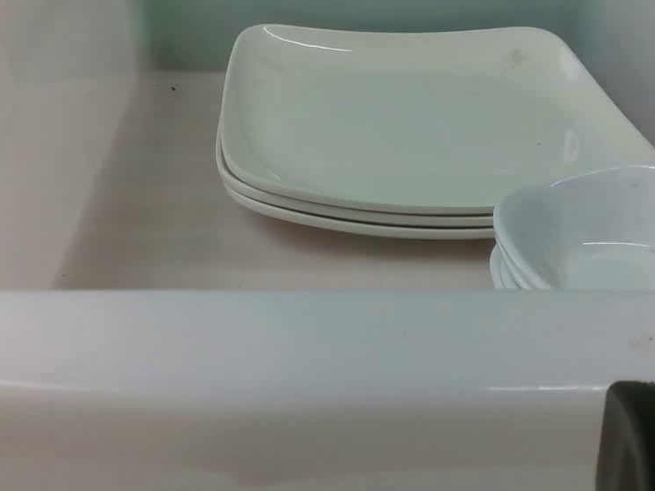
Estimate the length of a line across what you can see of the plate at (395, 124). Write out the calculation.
Actual span ≈ 23.4 cm
Edge pixels: (221, 119), (628, 122)
Span in pixels = sqrt((628 - 221)^2 + (122 - 119)^2) = 407 px
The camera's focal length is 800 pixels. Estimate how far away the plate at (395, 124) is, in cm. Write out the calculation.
Distance from the camera = focal length * actual span / span in pixels = 800 * 23.4 / 407 = 46.0 cm
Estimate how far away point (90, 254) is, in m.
0.399
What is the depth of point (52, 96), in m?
0.398
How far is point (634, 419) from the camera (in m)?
0.104
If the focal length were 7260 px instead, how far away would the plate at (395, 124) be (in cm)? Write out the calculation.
Distance from the camera = focal length * actual span / span in pixels = 7260 * 23.4 / 407 = 417.4 cm
